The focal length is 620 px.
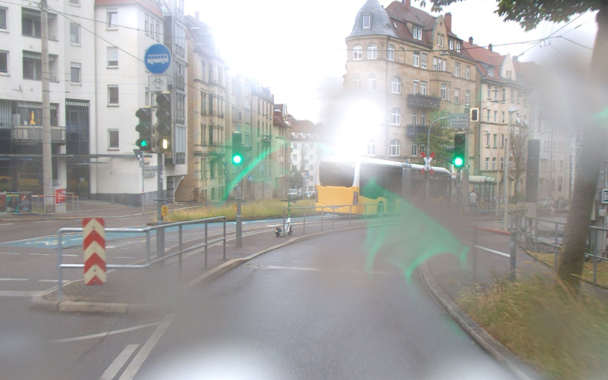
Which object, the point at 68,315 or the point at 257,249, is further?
the point at 257,249

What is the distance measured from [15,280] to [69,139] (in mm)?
38584

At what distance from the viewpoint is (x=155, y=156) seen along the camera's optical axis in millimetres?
50749

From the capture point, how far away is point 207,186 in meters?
67.2

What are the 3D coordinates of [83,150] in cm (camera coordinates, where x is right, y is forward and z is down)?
(-1677, 4680, -289)

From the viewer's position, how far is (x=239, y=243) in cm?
1705

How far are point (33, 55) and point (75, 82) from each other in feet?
19.4

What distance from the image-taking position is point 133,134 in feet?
156

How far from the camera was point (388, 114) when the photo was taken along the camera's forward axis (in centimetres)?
6194

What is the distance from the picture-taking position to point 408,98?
7125cm

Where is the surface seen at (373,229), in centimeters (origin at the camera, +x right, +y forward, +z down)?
(308, 2743, 168)

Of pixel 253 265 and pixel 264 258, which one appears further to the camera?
pixel 264 258

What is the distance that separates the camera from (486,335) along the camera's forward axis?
6.54 meters

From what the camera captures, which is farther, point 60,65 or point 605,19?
point 60,65

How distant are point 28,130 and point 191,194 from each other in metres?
23.9

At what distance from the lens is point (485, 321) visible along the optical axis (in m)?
6.96

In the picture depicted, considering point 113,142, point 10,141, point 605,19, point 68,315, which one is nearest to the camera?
point 605,19

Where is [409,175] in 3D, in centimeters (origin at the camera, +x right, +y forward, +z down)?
(673, 3967, -88)

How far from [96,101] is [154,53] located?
37.7 meters

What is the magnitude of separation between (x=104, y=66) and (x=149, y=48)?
37.8 meters

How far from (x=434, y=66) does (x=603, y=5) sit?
72244 millimetres

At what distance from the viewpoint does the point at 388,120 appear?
62.0m

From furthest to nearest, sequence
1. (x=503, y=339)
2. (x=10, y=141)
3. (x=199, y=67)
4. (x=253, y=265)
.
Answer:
(x=199, y=67) > (x=10, y=141) > (x=253, y=265) > (x=503, y=339)
